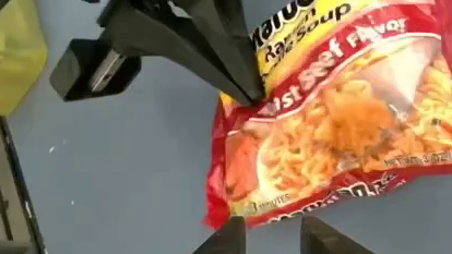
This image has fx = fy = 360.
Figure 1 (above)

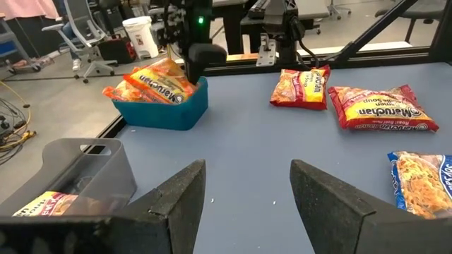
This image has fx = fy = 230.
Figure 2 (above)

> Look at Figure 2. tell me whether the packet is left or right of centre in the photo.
right
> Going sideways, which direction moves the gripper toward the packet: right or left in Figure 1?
right
